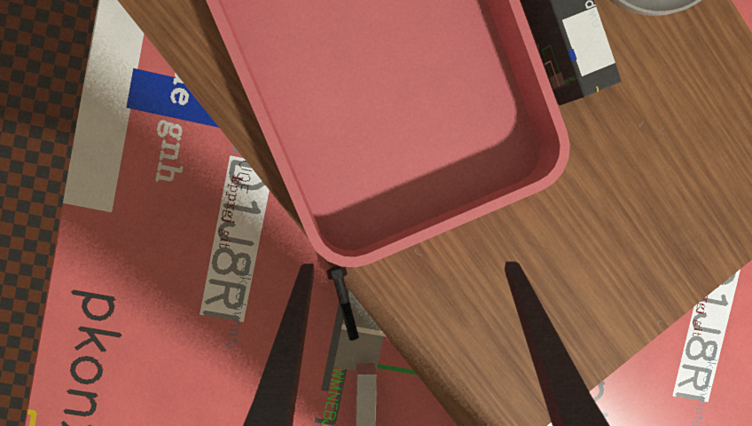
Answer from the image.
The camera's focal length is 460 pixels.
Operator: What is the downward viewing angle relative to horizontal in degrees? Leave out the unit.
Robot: 84
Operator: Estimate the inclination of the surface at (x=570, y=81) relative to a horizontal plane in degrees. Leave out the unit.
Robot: 90
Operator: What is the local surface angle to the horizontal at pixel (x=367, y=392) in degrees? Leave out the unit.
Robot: 0
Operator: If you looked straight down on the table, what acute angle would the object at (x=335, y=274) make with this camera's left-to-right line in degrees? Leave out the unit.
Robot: 76
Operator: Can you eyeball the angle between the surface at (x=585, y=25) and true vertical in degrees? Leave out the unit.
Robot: 90
